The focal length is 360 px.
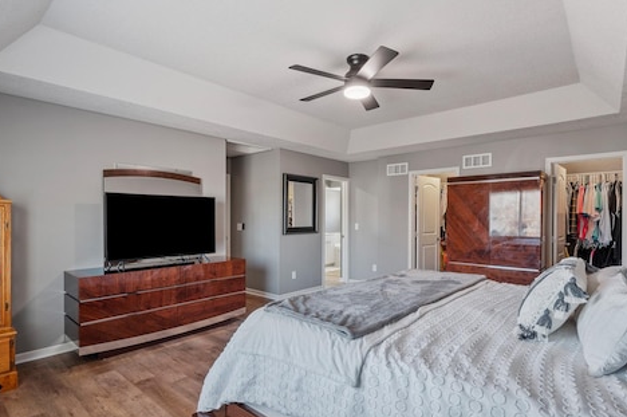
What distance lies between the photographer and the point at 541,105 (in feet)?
13.2

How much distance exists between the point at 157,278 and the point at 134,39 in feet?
7.06

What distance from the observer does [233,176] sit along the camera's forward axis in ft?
20.1

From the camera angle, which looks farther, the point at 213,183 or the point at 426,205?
the point at 426,205

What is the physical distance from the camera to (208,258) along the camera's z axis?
4424mm

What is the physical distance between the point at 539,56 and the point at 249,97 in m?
2.84

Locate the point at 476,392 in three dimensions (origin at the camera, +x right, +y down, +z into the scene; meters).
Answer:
(0.53, 0.60, 1.16)

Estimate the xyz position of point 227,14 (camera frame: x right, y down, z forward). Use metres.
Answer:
(-0.59, -1.33, 2.53)

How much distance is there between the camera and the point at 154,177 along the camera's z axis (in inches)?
159

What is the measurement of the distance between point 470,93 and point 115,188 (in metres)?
3.94

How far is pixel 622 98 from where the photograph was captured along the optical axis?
3239mm

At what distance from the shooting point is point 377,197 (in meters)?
6.26

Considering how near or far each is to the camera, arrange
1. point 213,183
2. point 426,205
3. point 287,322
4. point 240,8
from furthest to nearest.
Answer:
point 426,205
point 213,183
point 240,8
point 287,322

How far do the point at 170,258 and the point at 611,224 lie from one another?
5.76m

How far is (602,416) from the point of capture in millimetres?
982

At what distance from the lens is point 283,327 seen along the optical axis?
1.74 metres

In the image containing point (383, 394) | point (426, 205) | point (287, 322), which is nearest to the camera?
point (383, 394)

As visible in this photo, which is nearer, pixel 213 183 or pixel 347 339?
pixel 347 339

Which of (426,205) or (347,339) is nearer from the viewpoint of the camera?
(347,339)

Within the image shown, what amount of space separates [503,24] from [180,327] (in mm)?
3917

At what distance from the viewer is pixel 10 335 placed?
8.77 feet

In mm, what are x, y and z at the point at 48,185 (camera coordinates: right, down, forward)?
(-2475, -207, 3378)

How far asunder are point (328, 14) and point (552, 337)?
231 cm
